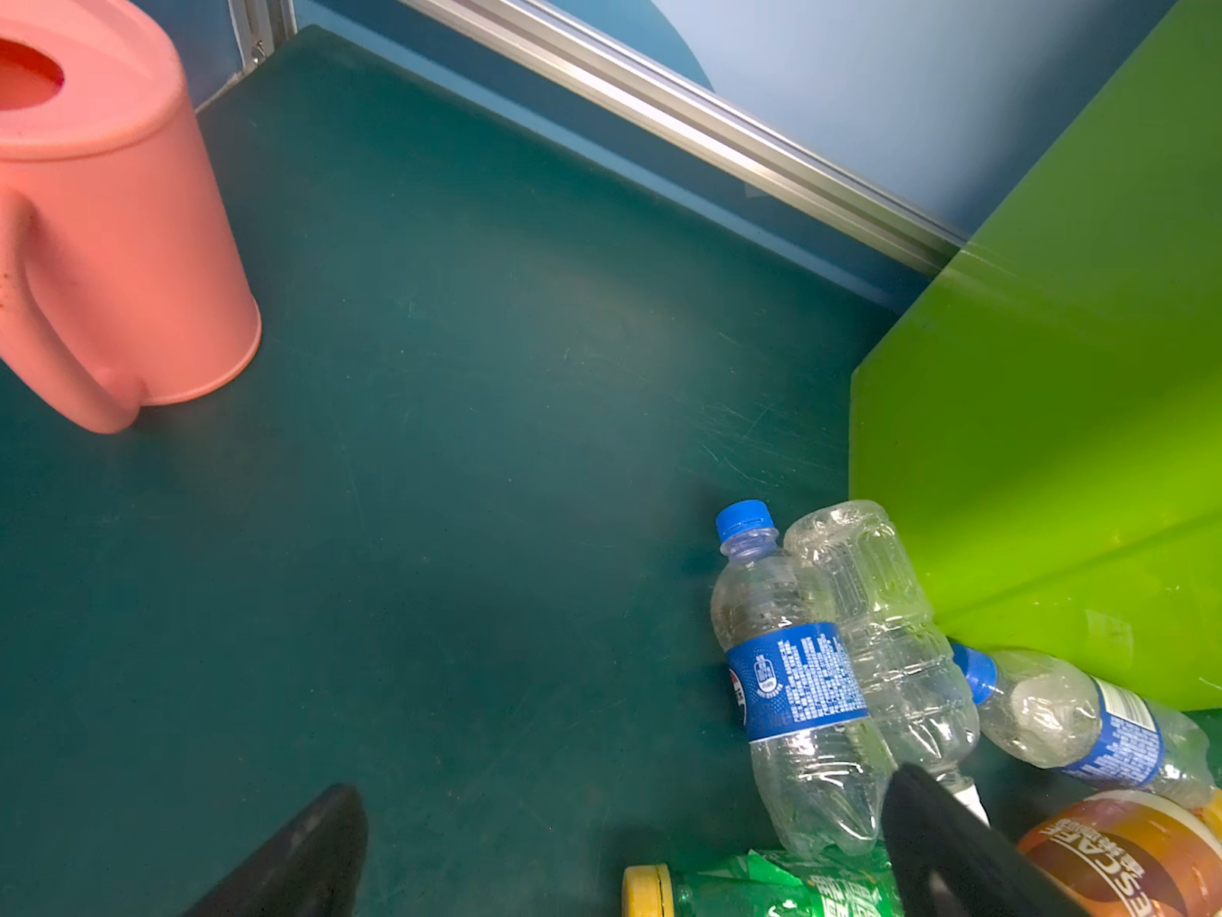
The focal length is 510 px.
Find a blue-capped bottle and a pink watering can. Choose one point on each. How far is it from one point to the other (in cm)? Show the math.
Blue-capped bottle: pixel (822, 759), depth ≈ 22.4 cm
Pink watering can: pixel (53, 176), depth ≈ 15.8 cm
Offset in the image plane ≈ 33.0 cm
Depth offset = 22.4 − 15.8 = 6.6 cm
Straight-line distance = √(offset in the image plane² + depth offset²) = √(33.0² + 6.6²) = 33.7 cm
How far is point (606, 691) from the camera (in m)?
0.250
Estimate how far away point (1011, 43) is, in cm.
34.3
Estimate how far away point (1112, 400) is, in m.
0.210
